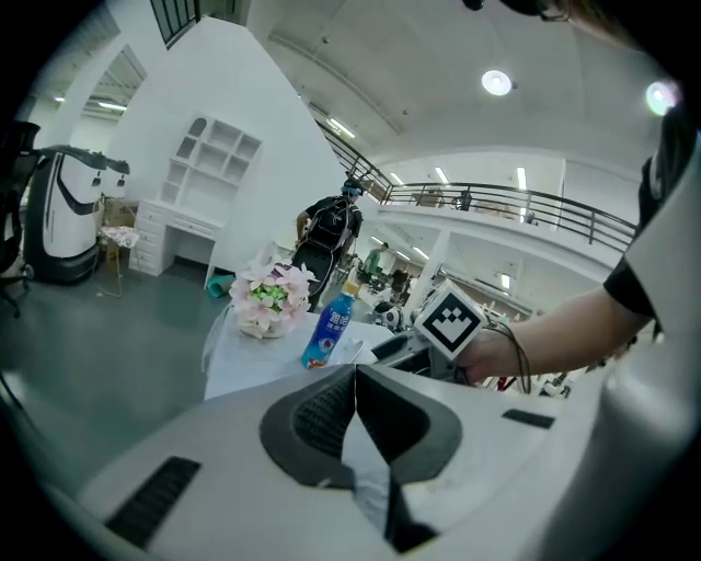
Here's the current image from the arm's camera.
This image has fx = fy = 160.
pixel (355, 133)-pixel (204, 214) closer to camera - Pixel (204, 214)
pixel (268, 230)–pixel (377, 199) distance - 4.1 m
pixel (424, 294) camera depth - 3.4 m
